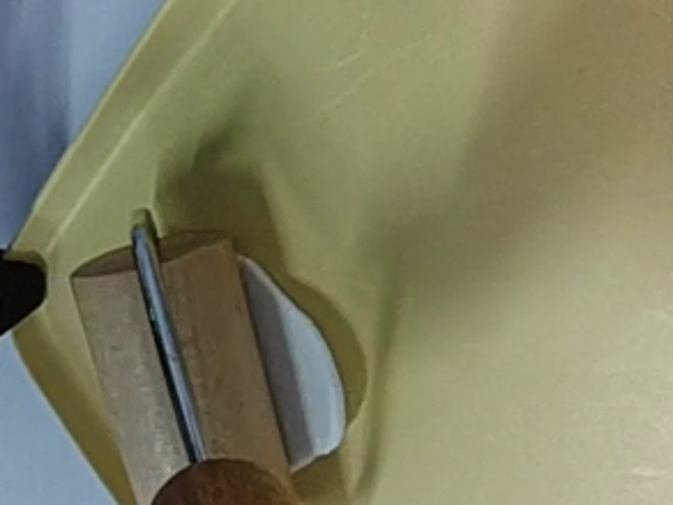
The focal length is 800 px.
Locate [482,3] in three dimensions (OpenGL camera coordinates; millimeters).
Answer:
(27, 45, -139)

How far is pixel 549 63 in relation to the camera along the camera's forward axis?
13.7cm

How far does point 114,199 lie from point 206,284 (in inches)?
2.18

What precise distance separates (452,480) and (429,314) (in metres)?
0.043

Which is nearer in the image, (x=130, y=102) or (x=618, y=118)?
(x=618, y=118)

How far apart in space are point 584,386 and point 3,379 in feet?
0.750

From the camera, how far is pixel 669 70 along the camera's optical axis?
0.125 m

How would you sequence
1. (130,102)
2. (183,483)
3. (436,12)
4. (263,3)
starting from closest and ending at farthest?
1. (183,483)
2. (436,12)
3. (263,3)
4. (130,102)

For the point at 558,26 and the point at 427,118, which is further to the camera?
the point at 427,118

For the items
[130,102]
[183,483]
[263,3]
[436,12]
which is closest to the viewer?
[183,483]

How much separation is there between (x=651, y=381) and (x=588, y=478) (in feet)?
0.093

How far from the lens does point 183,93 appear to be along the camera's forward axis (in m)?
0.187

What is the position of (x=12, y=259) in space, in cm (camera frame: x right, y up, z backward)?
(-10.4, -0.2, -24.0)

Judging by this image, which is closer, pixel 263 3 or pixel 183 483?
pixel 183 483

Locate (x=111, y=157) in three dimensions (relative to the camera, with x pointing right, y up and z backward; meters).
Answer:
(-0.061, 0.026, -0.208)

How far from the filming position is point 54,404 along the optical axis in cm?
25.8

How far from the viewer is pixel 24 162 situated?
23.5 centimetres

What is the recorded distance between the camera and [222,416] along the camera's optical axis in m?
0.176

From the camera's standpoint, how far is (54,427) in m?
0.281

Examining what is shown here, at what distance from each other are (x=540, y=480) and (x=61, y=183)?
0.496 ft

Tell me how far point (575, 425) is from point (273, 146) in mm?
90

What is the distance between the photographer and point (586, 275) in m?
0.147

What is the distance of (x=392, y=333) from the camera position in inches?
6.96
